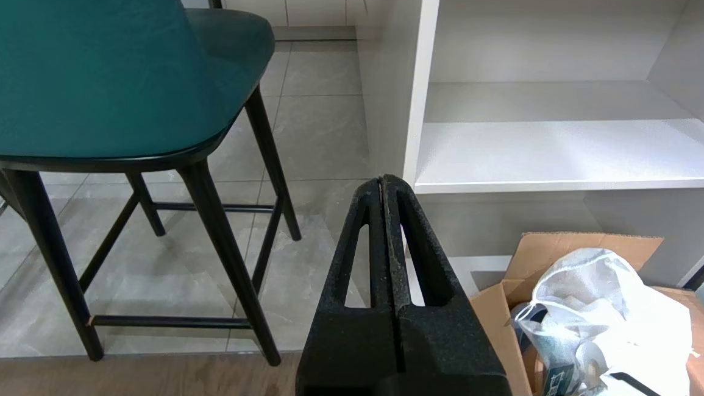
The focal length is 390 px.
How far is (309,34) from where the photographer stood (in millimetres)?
2217

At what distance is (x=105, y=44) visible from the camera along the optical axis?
36.9 cm

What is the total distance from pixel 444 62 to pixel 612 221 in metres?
0.605

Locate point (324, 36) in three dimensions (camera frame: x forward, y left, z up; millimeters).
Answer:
(2214, 155, 908)

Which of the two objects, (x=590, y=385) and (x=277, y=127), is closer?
(x=590, y=385)

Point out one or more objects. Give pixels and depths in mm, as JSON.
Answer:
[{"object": "white shelving", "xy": [568, 152], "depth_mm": 643}, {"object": "teal stool", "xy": [80, 67], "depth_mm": 382}]

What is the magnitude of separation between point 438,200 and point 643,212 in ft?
1.557

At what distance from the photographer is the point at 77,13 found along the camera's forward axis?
343 millimetres

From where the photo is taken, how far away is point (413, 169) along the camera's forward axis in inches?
21.39

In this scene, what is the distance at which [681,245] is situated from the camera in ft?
2.577

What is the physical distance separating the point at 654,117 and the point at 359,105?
1.141 m

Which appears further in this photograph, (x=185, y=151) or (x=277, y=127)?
(x=277, y=127)

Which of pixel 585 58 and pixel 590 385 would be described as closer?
pixel 590 385

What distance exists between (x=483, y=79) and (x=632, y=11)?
28.7 cm

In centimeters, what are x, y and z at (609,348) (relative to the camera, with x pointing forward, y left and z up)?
(61.2, -40.7, -23.8)

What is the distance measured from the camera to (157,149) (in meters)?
0.482

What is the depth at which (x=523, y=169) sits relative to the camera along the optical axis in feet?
2.003

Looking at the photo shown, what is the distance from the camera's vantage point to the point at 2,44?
0.361 meters
